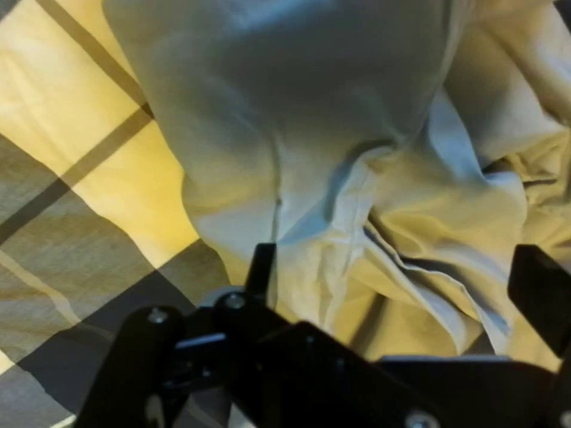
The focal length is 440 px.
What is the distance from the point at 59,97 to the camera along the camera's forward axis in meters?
0.247

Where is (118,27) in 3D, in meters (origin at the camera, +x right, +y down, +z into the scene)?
(-0.075, -0.084, 0.202)

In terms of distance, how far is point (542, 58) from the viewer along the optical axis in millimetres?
194

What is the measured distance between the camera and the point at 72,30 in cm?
23.0

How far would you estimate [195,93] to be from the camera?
0.652ft

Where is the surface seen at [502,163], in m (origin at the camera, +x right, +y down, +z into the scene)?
(0.114, -0.027, 0.225)

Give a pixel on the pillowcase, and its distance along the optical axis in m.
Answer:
(341,89), 0.181 m

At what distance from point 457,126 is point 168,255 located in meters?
0.195

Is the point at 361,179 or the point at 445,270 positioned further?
the point at 445,270

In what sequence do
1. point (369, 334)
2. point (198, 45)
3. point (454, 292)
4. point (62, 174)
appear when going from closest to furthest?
point (198, 45) < point (454, 292) < point (62, 174) < point (369, 334)

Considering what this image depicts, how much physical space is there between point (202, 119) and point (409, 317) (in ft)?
0.578

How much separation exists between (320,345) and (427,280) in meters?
0.159

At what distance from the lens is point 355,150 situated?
7.74 inches

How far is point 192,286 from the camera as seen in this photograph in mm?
301

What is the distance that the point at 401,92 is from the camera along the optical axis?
6.85 inches

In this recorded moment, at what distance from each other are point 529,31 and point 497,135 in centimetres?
4.7

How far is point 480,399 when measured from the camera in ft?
0.270

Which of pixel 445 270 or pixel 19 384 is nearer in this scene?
pixel 445 270
